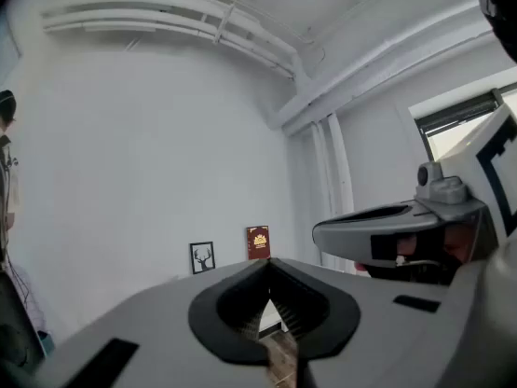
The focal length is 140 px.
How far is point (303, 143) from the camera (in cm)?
162.9
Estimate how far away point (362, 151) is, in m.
1.03
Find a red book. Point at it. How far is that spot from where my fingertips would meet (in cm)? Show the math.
Where the fingertips would meet: at (273, 251), depth: about 11.0 cm
Red book: at (258, 242), depth: about 101.7 cm
Ahead = object depth - fingertip depth = 101.7 - 11.0 = 90.7 cm
Right of the fingertips: about -5.0 cm
Down from the fingertips: about 36.5 cm
Total distance = sqrt(ahead^2 + right^2 + down^2) = sqrt(90.7^2 + (-5.0)^2 + 36.5^2) = 97.9 cm
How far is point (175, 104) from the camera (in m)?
0.90
